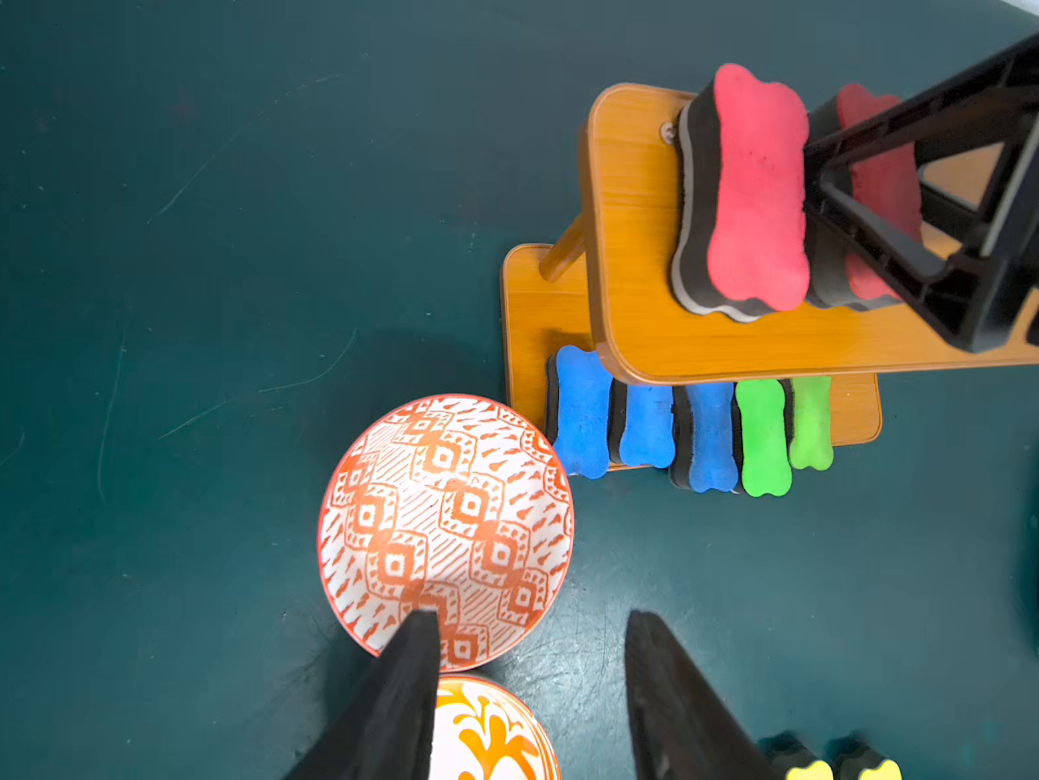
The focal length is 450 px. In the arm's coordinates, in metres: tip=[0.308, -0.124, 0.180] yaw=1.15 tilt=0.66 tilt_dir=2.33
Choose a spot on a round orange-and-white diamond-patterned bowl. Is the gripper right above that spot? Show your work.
Round orange-and-white diamond-patterned bowl: pixel (445, 519)
Going straight down, the gripper lands at: (452, 524)
Gap right in the picture ~ -0.004 m
Gap up in the picture ~ 0.002 m
Picture right, in the arm's axes = (cos(yaw), sin(yaw)) = (cos(1.15), sin(1.15)) = (0.408, 0.913)
Picture up, in the arm's axes = (-sin(yaw), cos(yaw)) = (-0.913, 0.408)
Move = gap right * picture right + gap up * picture up = -0.004 * (0.408, 0.913) + 0.002 * (-0.913, 0.408) = (-0.003, -0.003) m
New position = tip + move = (0.308, -0.124) + (-0.003, -0.003) = (0.305, -0.127) m
Length of the move = sqrt((-0.003)**2 + (-0.003)**2) = 0.004 m
Lined up (within 0.02 m)? 0.004 < 0.02, so yes
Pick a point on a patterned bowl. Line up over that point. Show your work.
Patterned bowl: pixel (489, 752)
Going straight down, the gripper lands at: (452, 524)
Gap right in the picture ~ 0.015 m
Gap up in the picture ~ -0.092 m
Picture right, in the arm's axes = (cos(yaw), sin(yaw)) = (cos(1.15), sin(1.15)) = (0.408, 0.913)
Picture up, in the arm's axes = (-sin(yaw), cos(yaw)) = (-0.913, 0.408)
Move = gap right * picture right + gap up * picture up = 0.015 * (0.408, 0.913) + (-0.092) * (-0.913, 0.408) = (0.090, -0.024) m
New position = tip + move = (0.308, -0.124) + (0.090, -0.024) = (0.398, -0.148) m
Length of the move = sqrt(0.090**2 + (-0.024)**2) = 0.093 m
Lined up before the move (within 0.02 m)? 0.093 >= 0.02, so no
